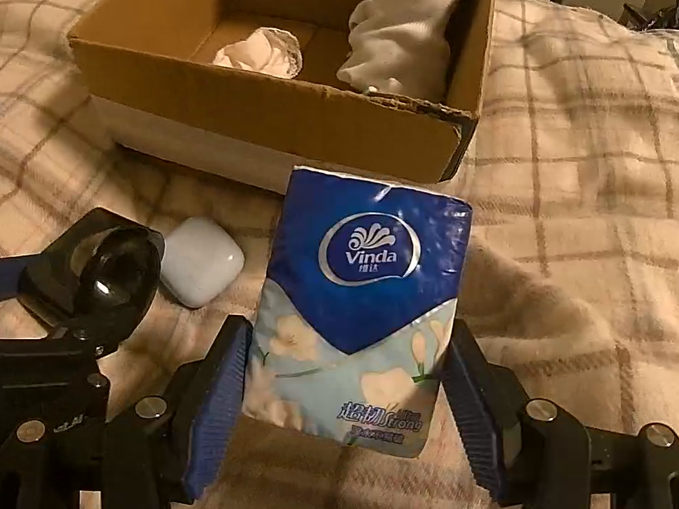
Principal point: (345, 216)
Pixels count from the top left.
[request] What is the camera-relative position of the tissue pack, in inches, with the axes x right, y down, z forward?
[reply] 0.1, 0.7, 4.3
